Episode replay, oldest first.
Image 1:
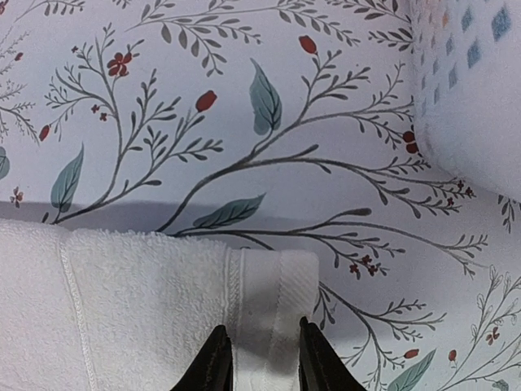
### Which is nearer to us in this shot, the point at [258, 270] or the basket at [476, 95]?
The basket at [476, 95]

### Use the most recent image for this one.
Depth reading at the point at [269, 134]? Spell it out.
Eleven centimetres

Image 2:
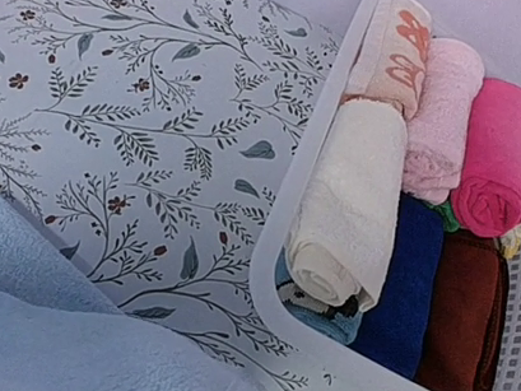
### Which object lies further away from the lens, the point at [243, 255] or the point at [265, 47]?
The point at [265, 47]

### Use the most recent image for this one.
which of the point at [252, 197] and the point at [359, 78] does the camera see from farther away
The point at [252, 197]

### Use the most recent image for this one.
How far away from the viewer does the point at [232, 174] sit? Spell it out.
Thirty-six centimetres

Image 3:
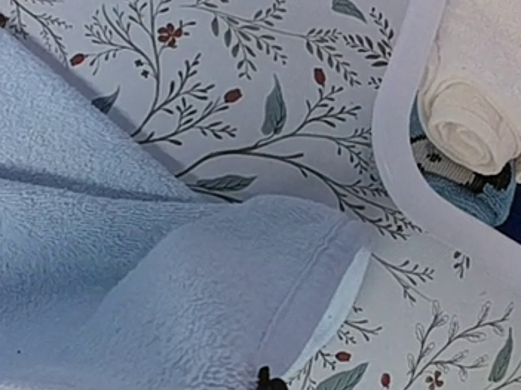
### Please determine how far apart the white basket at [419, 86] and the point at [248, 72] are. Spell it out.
Eleven centimetres

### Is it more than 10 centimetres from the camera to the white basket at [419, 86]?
Yes

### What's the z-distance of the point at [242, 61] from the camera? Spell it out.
Twenty-six centimetres

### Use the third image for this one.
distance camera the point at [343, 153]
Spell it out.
Twenty-seven centimetres

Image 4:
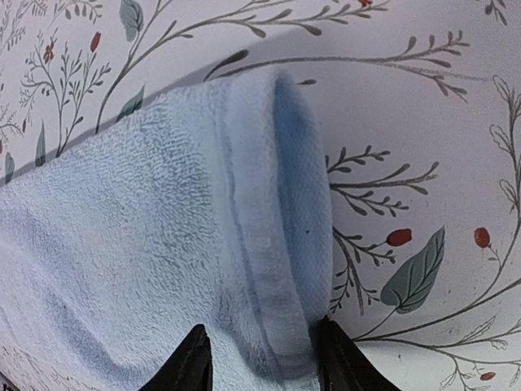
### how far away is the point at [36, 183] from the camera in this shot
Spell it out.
Eleven centimetres

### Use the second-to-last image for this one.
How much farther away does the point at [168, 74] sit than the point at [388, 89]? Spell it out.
Nine centimetres

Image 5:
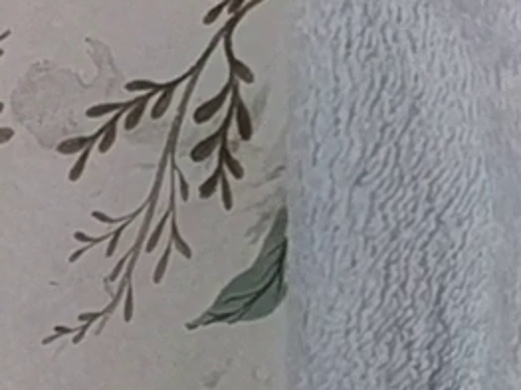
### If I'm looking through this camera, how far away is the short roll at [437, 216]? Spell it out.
Nine centimetres

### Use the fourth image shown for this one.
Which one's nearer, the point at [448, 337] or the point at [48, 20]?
The point at [448, 337]

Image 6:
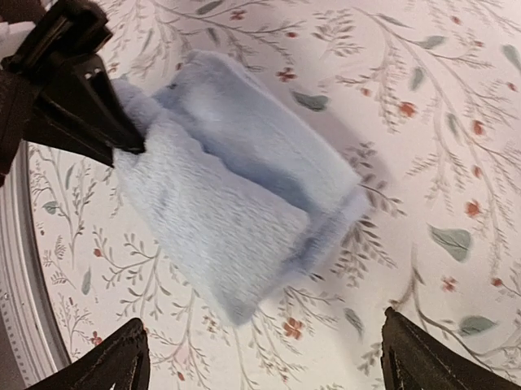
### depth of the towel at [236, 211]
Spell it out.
Thirteen centimetres

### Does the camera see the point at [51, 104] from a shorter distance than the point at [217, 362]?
Yes

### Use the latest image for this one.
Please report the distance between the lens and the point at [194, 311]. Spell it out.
Eighteen centimetres

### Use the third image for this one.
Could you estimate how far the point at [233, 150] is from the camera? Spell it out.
Twenty-six centimetres

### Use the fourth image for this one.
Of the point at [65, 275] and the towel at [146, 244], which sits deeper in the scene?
The point at [65, 275]

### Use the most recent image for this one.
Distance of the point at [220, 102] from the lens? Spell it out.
Seventeen centimetres

